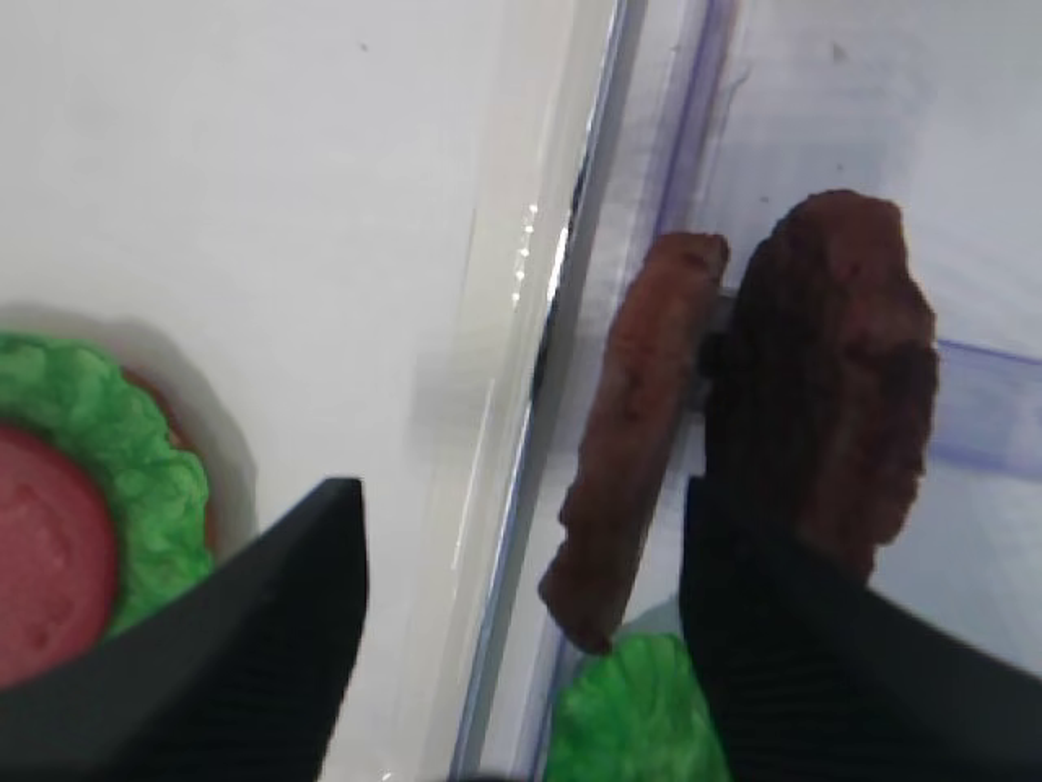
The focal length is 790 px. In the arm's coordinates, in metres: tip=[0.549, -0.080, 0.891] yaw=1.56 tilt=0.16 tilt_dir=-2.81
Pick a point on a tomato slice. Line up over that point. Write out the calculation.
Tomato slice: at (59, 553)
Spot straight below the gripper: (541, 370)
Gap right in the picture ≈ -0.121 m
Gap up in the picture ≈ -0.041 m
Picture right, in the arm's axes = (cos(yaw), sin(yaw)) = (cos(1.56), sin(1.56)) = (0.011, 1.000)
Picture up, in the arm's axes = (-sin(yaw), cos(yaw)) = (-1.000, 0.011)
Move = gap right * picture right + gap up * picture up = -0.121 * (0.011, 1.000) + (-0.041) * (-1.000, 0.011) = (0.040, -0.121) m
New position = tip + move = (0.549, -0.080) + (0.040, -0.121) = (0.589, -0.201) m
Length of the move = sqrt(0.040^2 + (-0.121)^2) = 0.127 m
Lined up before the move (within 0.02 m)? 0.127 >= 0.02, so no
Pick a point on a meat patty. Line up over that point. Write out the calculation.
Meat patty: at (668, 305)
Spot straight below the gripper: (541, 370)
Gap right in the picture ≈ 0.025 m
Gap up in the picture ≈ 0.030 m
Picture right, in the arm's axes = (cos(yaw), sin(yaw)) = (cos(1.56), sin(1.56)) = (0.011, 1.000)
Picture up, in the arm's axes = (-sin(yaw), cos(yaw)) = (-1.000, 0.011)
Move = gap right * picture right + gap up * picture up = 0.025 * (0.011, 1.000) + 0.030 * (-1.000, 0.011) = (-0.030, 0.025) m
New position = tip + move = (0.549, -0.080) + (-0.030, 0.025) = (0.519, -0.055) m
Length of the move = sqrt((-0.030)^2 + 0.025^2) = 0.039 m
Lined up before the move (within 0.02 m)? 0.039 >= 0.02, so no
